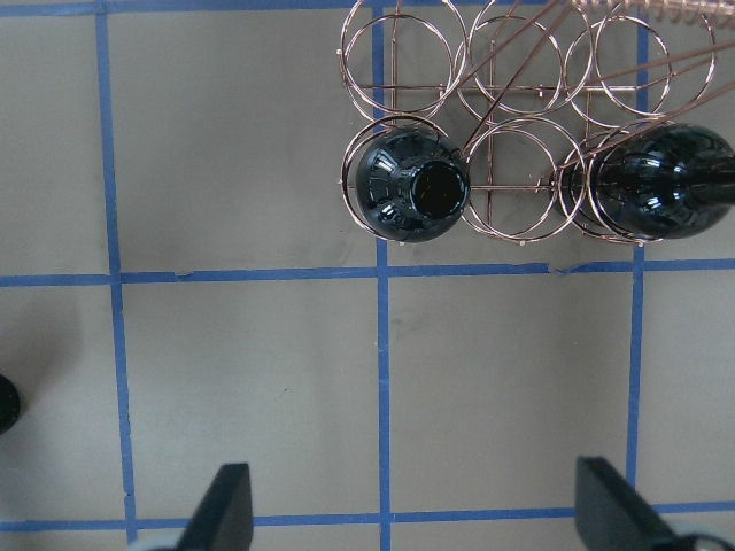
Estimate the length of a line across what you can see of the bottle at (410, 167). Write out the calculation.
Real size ≈ 7.0 cm
Endpoints: (406, 126), (418, 241)
Size in pixels = sqrt((418 - 406)^2 + (241 - 126)^2) = 116 px
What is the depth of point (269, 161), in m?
0.471
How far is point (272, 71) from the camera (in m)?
0.463
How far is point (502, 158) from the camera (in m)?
0.474
